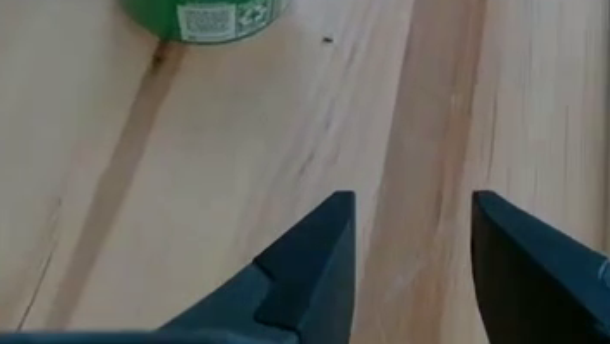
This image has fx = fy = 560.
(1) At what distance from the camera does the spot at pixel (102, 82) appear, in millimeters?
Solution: 192 mm
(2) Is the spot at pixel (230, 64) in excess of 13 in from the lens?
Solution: No
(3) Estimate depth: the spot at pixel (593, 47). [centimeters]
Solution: 22.1 cm
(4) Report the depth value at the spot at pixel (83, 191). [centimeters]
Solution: 18.1 cm
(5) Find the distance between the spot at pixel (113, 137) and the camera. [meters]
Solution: 0.187 m
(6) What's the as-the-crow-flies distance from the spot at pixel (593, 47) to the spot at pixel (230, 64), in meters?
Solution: 0.149 m
